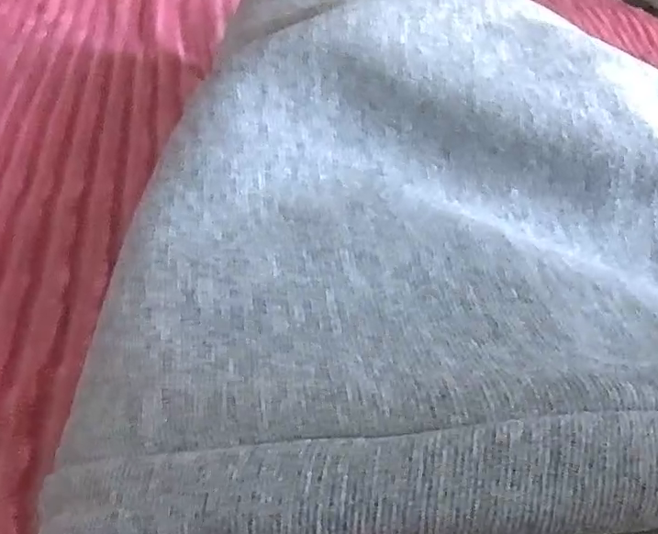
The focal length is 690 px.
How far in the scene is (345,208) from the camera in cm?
15.7

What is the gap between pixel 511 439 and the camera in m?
0.108

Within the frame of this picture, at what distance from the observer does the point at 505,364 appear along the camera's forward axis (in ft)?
0.405

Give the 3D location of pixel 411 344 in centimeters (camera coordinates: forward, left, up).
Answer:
(12.8, -1.5, -1.4)

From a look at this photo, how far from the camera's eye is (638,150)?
19.3 centimetres

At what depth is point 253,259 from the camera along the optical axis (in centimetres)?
14.5

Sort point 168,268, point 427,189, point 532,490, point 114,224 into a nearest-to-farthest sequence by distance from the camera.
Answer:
point 532,490
point 168,268
point 427,189
point 114,224

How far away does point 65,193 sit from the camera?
24.1 cm

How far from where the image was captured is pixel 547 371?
0.121 m

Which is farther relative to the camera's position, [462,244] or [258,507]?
[462,244]

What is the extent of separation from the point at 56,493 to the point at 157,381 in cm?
2.8

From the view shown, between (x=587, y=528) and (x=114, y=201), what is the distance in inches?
7.60

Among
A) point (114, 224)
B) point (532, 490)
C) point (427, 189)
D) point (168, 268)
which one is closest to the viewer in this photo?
point (532, 490)

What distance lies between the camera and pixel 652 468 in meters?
0.104

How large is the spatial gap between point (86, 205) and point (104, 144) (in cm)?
4.3

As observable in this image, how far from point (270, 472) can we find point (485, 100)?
0.421 ft

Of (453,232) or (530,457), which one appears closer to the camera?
(530,457)

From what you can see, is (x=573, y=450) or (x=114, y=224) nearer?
(x=573, y=450)

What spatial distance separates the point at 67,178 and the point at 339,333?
161 mm

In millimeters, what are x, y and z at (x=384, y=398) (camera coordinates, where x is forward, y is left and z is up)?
(117, -10, -22)

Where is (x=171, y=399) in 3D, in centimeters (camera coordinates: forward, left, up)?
(12.1, 2.8, -2.3)

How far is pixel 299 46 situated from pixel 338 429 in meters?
0.122

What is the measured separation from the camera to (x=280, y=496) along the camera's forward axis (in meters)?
0.105
